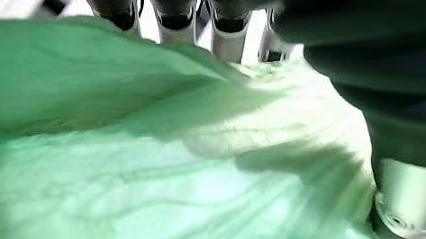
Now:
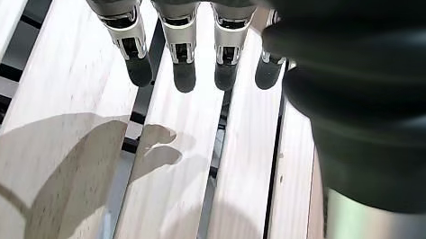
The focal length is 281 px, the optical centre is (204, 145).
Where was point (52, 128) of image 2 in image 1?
hidden
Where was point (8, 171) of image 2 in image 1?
hidden
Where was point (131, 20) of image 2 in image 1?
on the gripper
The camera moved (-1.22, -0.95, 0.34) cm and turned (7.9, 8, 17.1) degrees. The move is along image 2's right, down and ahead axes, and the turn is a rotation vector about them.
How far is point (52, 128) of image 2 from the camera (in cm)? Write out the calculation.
In image 1: hidden, so can't triangulate
Estimated depth ~ 17.8 cm
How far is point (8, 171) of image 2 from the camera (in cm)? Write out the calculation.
In image 1: hidden, so can't triangulate
Estimated depth ~ 16.3 cm
